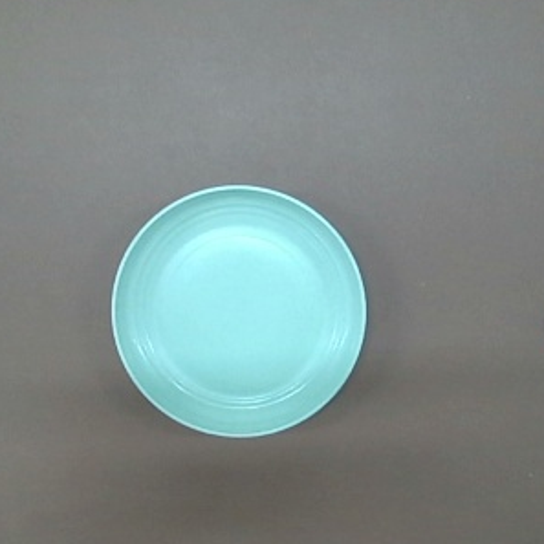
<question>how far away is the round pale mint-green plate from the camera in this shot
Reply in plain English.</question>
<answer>About 22.6 inches.</answer>
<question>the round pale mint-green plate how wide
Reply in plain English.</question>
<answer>That'd be about 7.8 inches.</answer>
